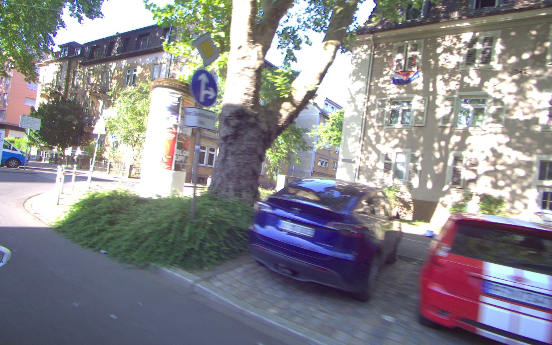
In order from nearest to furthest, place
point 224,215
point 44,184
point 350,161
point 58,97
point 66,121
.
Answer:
point 224,215 → point 44,184 → point 350,161 → point 66,121 → point 58,97

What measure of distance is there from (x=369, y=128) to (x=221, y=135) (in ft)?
40.0

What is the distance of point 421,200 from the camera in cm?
1490

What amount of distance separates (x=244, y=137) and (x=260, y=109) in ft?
2.83

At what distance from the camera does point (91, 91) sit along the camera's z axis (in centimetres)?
3119

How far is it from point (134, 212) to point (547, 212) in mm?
16365

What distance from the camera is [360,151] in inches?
654

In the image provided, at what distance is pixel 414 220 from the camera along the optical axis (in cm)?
1488

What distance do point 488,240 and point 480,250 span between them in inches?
5.4

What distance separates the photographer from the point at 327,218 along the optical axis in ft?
11.6

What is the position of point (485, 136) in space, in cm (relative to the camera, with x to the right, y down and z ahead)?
(1004, -205, 1368)

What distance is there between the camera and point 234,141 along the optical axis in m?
6.33

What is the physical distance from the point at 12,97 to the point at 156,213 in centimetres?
6060

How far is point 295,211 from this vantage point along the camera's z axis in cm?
372

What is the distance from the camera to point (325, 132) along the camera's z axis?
114 ft

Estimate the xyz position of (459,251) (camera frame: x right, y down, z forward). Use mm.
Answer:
(1989, 751, 3101)

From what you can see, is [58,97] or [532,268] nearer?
[532,268]

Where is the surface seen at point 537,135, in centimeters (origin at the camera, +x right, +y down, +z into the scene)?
(1167, -194, 1271)

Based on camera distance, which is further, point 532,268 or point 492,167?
point 492,167

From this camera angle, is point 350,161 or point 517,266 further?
point 350,161

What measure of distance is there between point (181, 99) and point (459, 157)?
13.2 m

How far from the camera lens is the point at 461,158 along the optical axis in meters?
14.0

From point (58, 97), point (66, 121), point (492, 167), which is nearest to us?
point (492, 167)
